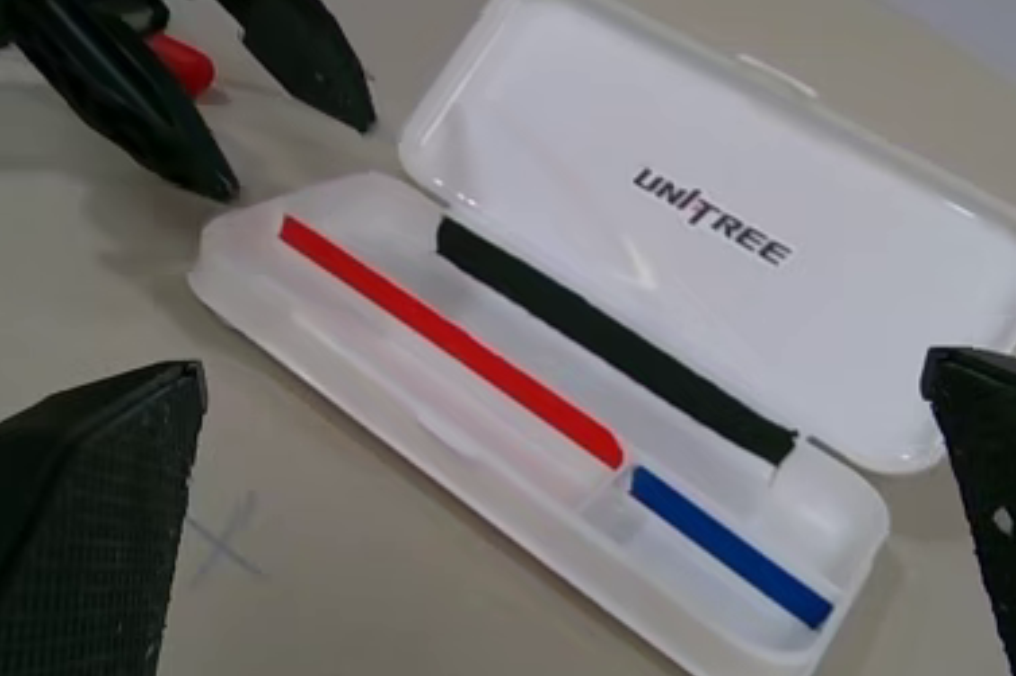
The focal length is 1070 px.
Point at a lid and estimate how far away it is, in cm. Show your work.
Position in the image: (782, 249)
Endpoints: (655, 342), (792, 92)
Size in pixels = √((792 − 655)² + (342 − 92)²) = 285 px
Physical size ≈ 8.4 cm
Distance = focal length × physical size ÷ size in pixels = 1070 × 8.4 ÷ 285 = 31.5 cm
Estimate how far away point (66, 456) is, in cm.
7.3
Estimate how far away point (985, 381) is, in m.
0.092
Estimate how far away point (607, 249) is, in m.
0.316
